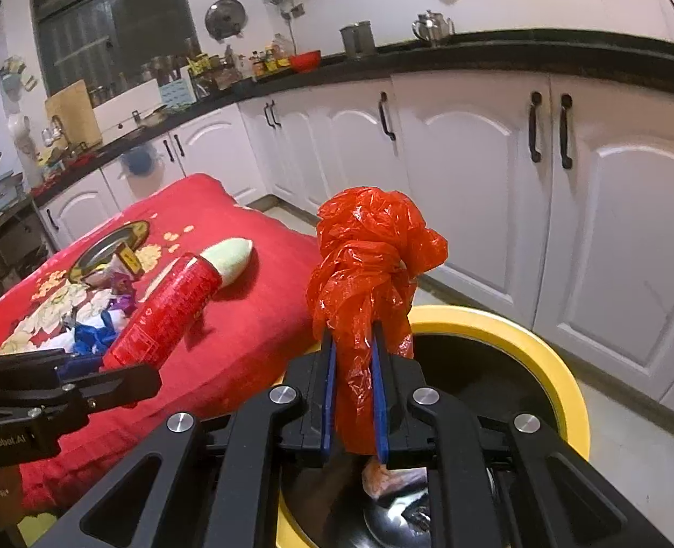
Which is closest to the camera between the crumpled red bag near (369, 268) and pixel (480, 275)?
The crumpled red bag near (369, 268).

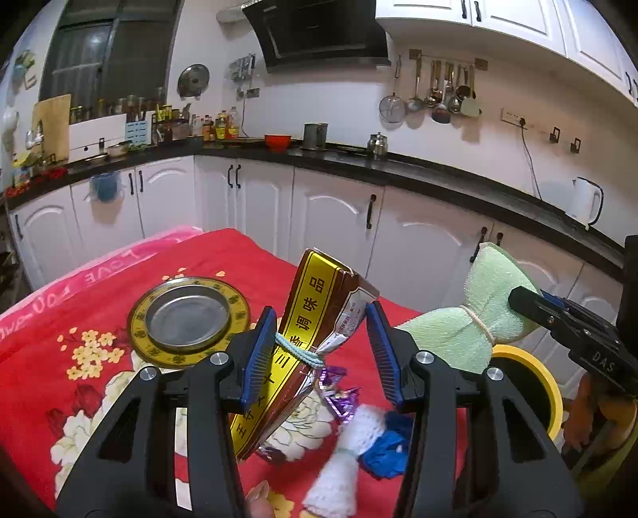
Which is closest to the camera between the white knitted cloth near (347, 458) and pixel (171, 317)?
The white knitted cloth near (347, 458).

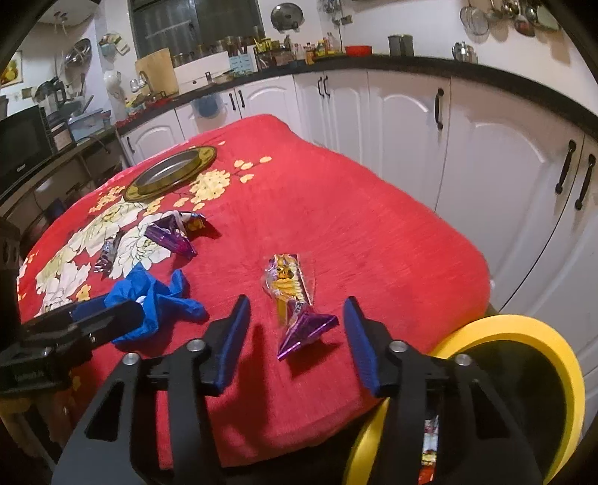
Which is closest to the camera between pixel (240, 184) and the glove near (157, 298)?
The glove near (157, 298).

